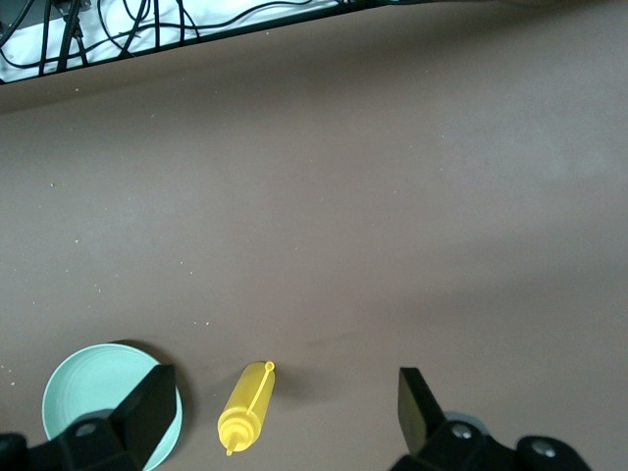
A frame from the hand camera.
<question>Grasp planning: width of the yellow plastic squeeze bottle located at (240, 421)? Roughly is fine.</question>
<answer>Somewhere near 4 cm.</answer>
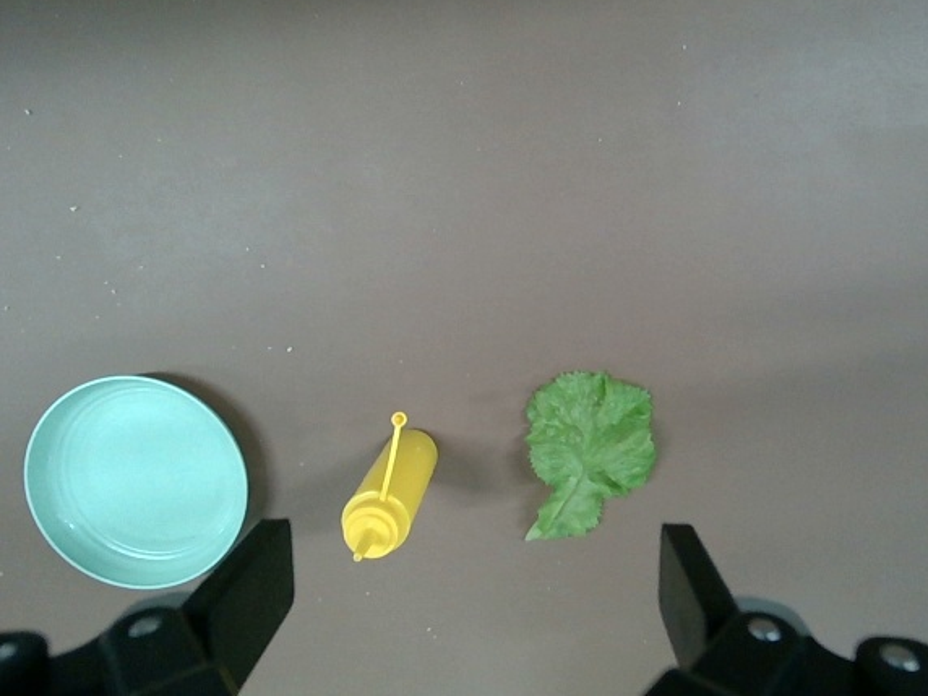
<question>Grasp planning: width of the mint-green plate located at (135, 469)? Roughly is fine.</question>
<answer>Somewhere near 20 cm.</answer>
